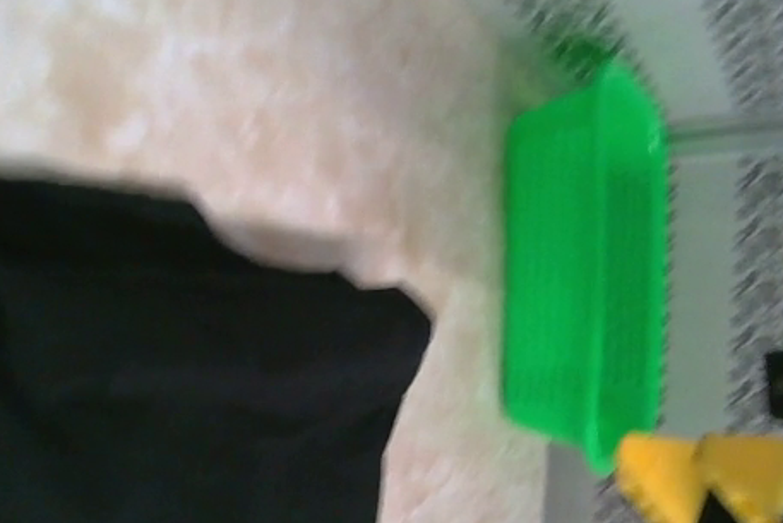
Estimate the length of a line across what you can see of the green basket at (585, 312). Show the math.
True span ~ 31.1 cm
Edges: (583, 449), (588, 86)
Apparent span = sqrt((588 - 583)**2 + (449 - 86)**2) = 363 px
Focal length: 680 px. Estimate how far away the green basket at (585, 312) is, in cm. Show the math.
Depth = focal length * true span / apparent span = 680 * 31.1 / 363 = 58.3 cm
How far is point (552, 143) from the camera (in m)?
0.602
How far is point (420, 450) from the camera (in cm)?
53.7
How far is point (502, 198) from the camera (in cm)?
64.6
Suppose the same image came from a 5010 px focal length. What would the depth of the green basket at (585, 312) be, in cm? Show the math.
Depth = focal length * true span / apparent span = 5010 * 31.1 / 363 = 429.2 cm
